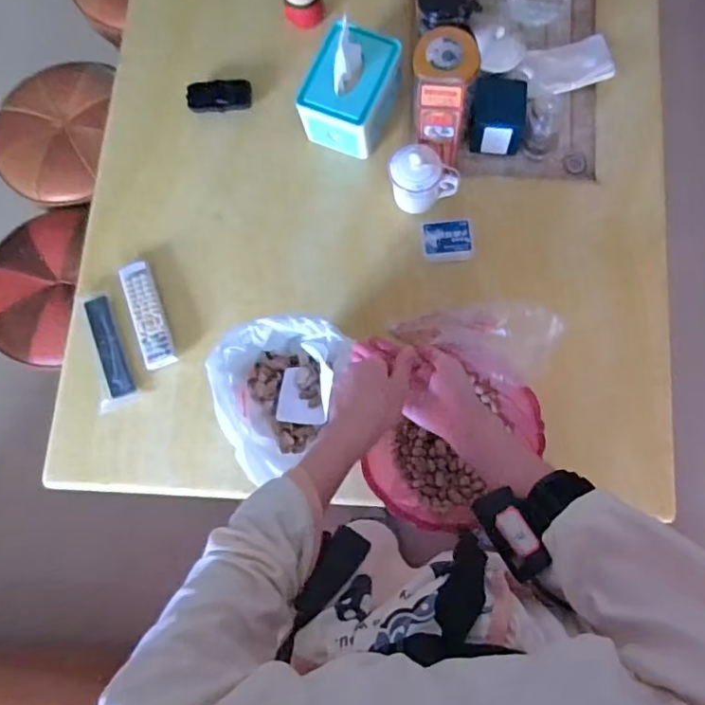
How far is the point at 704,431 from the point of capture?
1740 millimetres

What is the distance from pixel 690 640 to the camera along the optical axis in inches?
11.78

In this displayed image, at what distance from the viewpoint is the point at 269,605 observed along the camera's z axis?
38.3cm

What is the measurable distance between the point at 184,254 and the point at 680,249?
1.65 meters

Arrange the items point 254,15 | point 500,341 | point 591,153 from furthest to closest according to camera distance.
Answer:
1. point 254,15
2. point 591,153
3. point 500,341

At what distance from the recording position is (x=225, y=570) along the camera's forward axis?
389mm

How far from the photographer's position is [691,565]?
1.028ft

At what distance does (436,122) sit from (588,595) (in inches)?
27.88

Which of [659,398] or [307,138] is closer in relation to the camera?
[659,398]

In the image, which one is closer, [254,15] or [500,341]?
[500,341]

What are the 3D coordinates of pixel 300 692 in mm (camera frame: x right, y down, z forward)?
(-27, 185, 301)

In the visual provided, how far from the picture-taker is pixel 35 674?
3.651 feet

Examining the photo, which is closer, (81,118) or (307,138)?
(307,138)

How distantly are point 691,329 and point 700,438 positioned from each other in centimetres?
37.1

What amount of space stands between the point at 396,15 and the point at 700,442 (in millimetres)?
1578

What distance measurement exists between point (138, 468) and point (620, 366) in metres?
0.79

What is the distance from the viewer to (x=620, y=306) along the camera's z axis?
89.5 cm

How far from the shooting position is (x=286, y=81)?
3.523 feet

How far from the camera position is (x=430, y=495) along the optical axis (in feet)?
2.64

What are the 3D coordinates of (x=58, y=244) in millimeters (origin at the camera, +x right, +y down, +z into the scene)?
(-609, -225, 1281)

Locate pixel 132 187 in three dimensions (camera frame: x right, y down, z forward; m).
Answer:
(-0.373, -0.285, 1.043)

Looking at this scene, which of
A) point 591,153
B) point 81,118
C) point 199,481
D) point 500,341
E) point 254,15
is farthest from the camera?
point 81,118

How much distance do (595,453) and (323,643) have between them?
609 millimetres
